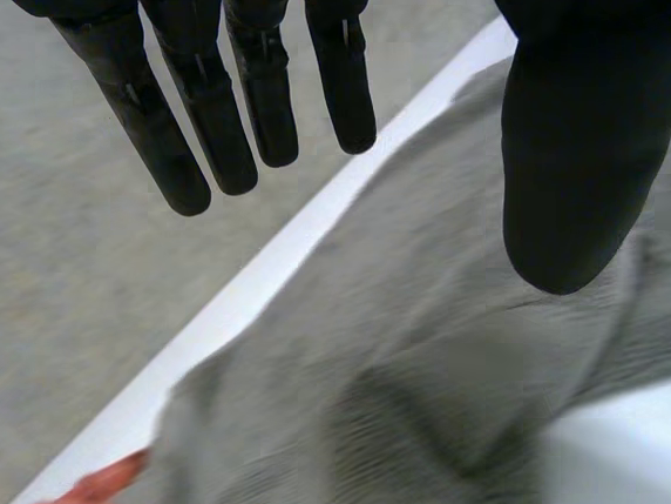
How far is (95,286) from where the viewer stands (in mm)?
615

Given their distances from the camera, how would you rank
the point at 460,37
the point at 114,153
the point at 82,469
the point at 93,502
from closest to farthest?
the point at 93,502 → the point at 82,469 → the point at 114,153 → the point at 460,37

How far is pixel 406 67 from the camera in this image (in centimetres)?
83.9

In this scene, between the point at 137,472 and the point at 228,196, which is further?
the point at 228,196

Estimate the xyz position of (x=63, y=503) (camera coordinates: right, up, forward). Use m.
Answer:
(-0.191, -0.177, 0.321)

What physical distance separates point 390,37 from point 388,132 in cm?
19.4

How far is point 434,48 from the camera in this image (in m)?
0.868

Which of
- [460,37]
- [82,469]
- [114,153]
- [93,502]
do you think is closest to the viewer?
[93,502]

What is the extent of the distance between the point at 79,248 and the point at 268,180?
0.282 meters

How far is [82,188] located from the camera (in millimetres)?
606

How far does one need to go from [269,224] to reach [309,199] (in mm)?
80

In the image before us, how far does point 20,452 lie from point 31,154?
14.87 inches

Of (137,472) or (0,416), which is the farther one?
(0,416)

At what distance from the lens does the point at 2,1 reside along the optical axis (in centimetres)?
56.2

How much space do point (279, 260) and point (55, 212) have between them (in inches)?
11.61

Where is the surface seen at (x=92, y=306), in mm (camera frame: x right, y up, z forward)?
(-325, -72, 613)

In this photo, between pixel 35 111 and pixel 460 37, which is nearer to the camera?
pixel 35 111

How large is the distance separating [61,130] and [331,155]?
0.392m

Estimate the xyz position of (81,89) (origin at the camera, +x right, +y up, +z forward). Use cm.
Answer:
(-33.4, 21.3, 60.3)

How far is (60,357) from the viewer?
0.597m

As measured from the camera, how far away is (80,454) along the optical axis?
54.5 centimetres

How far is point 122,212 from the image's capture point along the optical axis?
62.8 centimetres

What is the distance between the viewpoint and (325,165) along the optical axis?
768 mm
